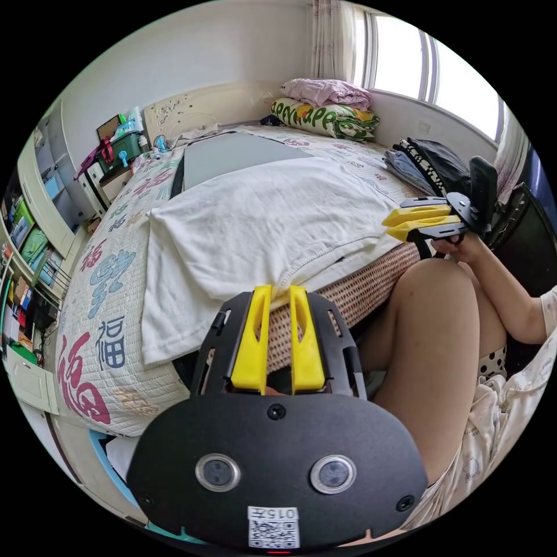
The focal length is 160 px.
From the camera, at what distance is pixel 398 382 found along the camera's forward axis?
9.71 inches

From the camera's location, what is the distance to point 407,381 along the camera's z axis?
0.724 feet

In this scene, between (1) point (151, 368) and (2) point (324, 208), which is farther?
(2) point (324, 208)

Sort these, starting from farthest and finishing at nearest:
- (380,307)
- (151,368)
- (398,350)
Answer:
1. (380,307)
2. (398,350)
3. (151,368)

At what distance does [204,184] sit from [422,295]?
2.341ft

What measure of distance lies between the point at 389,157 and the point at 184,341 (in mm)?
1305

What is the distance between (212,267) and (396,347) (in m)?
0.431

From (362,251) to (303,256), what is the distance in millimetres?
135

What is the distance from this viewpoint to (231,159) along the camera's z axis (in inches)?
27.47

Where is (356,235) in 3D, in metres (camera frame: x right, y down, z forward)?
(0.179, -0.114, 0.351)

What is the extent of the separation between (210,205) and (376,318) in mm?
549

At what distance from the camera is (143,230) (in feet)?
1.458

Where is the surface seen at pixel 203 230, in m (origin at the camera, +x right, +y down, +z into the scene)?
(-0.183, -0.128, 0.352)

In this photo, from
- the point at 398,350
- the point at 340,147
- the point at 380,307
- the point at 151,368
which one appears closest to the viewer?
the point at 151,368

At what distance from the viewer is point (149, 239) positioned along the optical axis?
1.324 feet

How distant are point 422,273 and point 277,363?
35.6cm

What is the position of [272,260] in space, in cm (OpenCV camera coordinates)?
(-1.4, -4.5, 30.8)

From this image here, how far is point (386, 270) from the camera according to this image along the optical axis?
0.348 m

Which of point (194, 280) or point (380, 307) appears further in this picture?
point (380, 307)

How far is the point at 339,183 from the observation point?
44.8 centimetres

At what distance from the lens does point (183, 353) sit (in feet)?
0.756

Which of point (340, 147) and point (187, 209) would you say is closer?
point (187, 209)

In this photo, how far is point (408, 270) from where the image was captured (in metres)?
0.334
